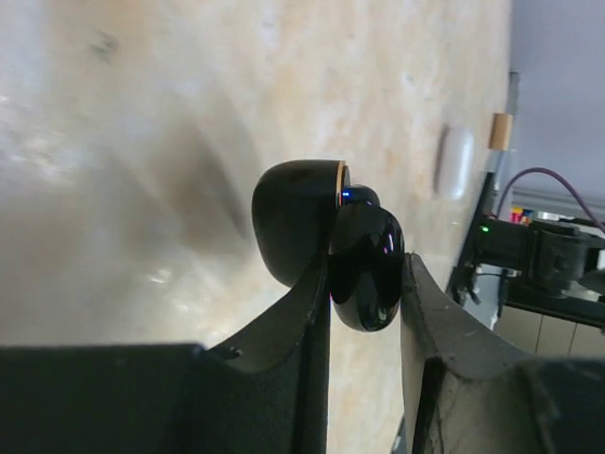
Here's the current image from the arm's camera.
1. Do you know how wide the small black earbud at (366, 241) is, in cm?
2.0 centimetres
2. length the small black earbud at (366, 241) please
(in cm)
4.1 centimetres
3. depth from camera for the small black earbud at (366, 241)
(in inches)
5.0 inches
